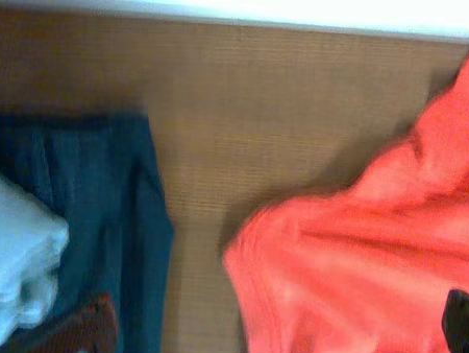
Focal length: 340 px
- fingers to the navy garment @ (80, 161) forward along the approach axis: 4in
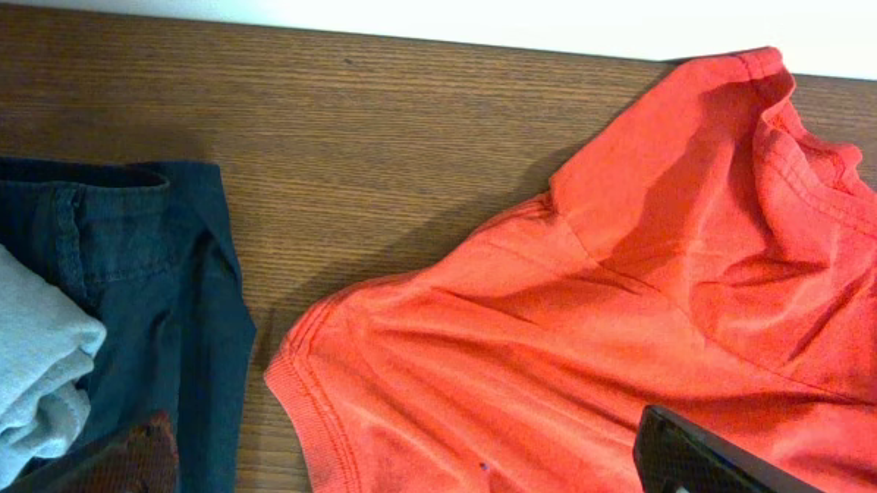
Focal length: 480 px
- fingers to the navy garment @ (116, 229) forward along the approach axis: 4in
